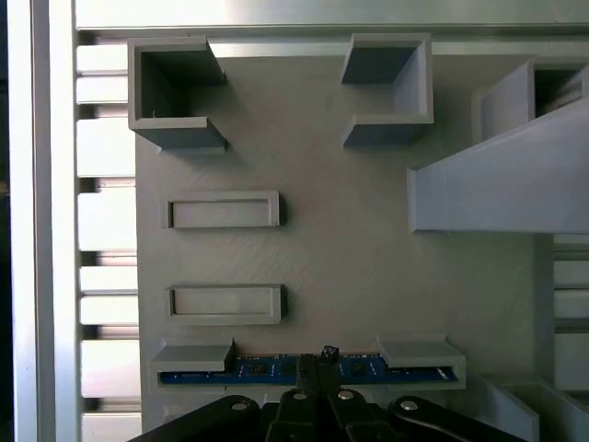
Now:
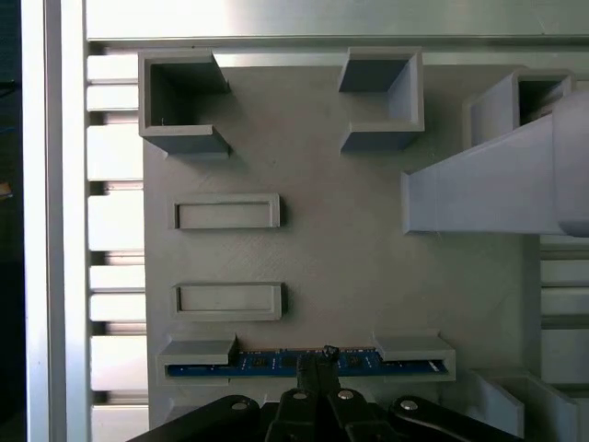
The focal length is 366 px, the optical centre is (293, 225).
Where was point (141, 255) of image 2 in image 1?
[133, 255]
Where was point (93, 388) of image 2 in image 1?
[83, 394]
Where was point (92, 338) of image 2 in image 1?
[82, 342]
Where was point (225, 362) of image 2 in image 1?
[222, 369]
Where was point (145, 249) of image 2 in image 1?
[138, 249]
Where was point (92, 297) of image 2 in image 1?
[82, 300]
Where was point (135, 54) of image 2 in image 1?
[126, 43]
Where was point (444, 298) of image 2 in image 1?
[453, 301]
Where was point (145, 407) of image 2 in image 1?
[138, 415]
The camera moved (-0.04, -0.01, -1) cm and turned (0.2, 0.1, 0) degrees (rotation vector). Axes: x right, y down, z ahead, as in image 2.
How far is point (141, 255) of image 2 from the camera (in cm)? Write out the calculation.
In image 1: (133, 255)
Lens distortion: small
Without the rotation = (133, 255) rotated by (-0.2, -0.1, 0) degrees = (132, 256)
Shift in x = 132 - 141 = -9 px, too small to triangulate
Estimated depth ~ 20.4 cm
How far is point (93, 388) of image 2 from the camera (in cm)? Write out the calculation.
In image 1: (83, 394)
Lens distortion: small
Without the rotation = (83, 394) rotated by (-0.2, -0.1, 0) degrees = (82, 396)
Shift in x = 82 - 93 = -11 px
Pixels from centre = 82 - 293 = -211 px
Depth = (focal length * move right - pixels from centre * move ahead) / shift = (366 * (-0.04) - (-211) * (-1)) / (-11) = (-14.64 - 211) / (-11) = -225.64 / (-11) = 20.5 cm
